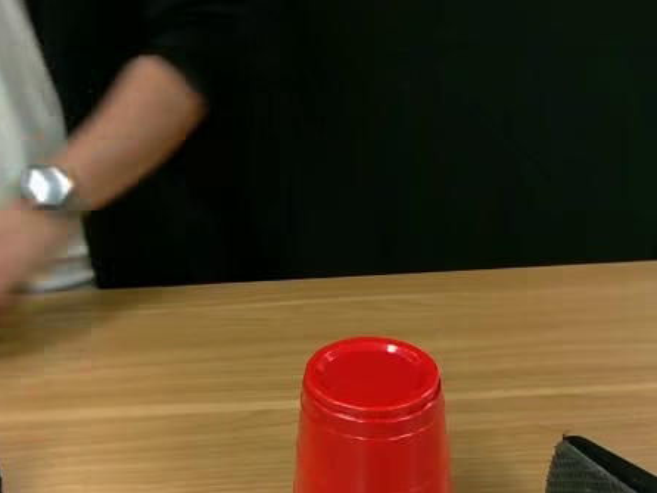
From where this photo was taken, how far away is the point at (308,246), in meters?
0.814
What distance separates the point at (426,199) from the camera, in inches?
34.0
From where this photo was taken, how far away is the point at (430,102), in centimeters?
82.3
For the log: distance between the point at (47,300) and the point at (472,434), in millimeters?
471
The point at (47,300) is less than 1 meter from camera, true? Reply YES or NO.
YES
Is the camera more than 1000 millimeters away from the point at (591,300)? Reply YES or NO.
NO
